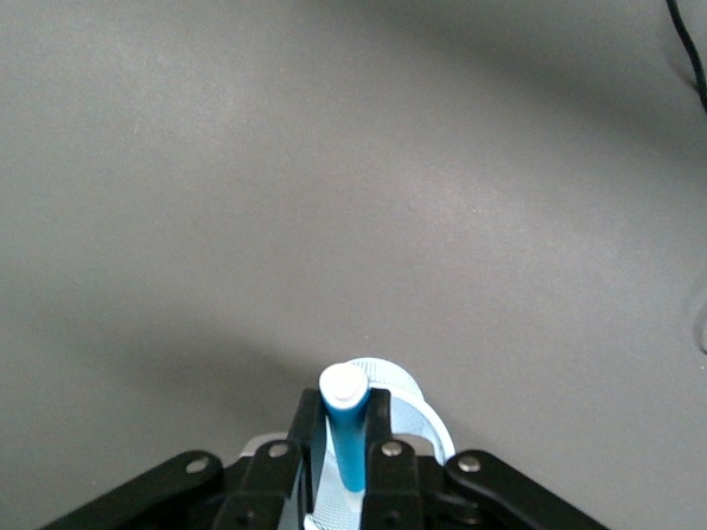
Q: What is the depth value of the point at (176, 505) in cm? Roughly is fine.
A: 10 centimeters.
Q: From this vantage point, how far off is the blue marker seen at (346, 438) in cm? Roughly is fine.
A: 16 centimeters.
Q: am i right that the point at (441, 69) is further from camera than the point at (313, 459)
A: Yes.
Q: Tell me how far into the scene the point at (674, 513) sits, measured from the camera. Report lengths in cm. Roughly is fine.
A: 31 centimeters.
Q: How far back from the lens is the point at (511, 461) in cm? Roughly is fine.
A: 32 centimeters.
